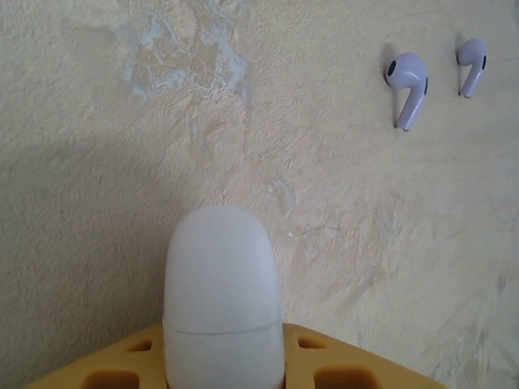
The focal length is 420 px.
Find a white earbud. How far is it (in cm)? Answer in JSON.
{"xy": [472, 54], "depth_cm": 23.5}
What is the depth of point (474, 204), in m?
0.269
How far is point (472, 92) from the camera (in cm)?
24.4
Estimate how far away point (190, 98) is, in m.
0.108
